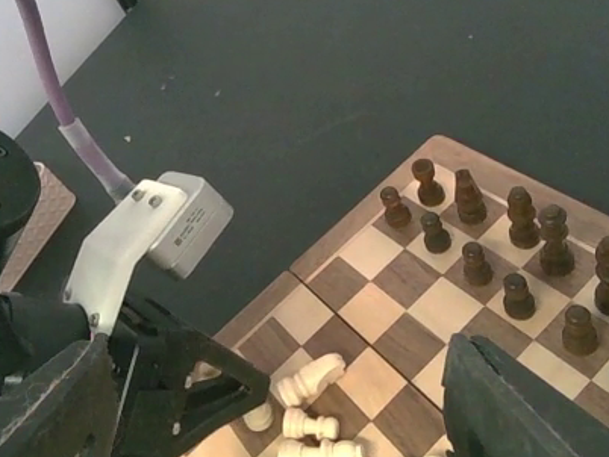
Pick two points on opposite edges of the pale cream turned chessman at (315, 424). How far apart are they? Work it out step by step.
Real size: about 2.8 cm
Opposite edges: (284, 423), (338, 426)
Size in the image = sqrt((338 - 284)^2 + (426 - 423)^2) = 54 px
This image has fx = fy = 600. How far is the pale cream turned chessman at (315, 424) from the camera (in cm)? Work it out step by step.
Depth = focal length * real size / size in the image = 600 * 2.8 / 54 = 31.1 cm
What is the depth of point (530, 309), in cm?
30.2
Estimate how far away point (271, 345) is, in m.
0.357
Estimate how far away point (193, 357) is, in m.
0.261
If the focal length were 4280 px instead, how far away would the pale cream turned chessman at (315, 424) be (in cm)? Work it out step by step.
Depth = focal length * real size / size in the image = 4280 * 2.8 / 54 = 221.9 cm
